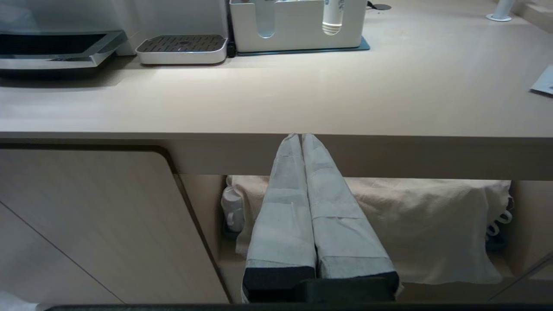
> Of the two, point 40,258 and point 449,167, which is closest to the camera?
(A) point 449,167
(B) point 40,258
(A) point 449,167
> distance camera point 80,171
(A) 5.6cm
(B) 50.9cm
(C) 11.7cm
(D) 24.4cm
(B) 50.9cm
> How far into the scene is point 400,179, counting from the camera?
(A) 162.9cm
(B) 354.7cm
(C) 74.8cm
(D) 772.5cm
(C) 74.8cm
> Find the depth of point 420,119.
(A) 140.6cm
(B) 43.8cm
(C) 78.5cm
(B) 43.8cm
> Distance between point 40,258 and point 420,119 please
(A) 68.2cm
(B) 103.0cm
(B) 103.0cm
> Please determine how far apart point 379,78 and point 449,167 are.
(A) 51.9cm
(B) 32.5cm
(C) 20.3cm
(C) 20.3cm
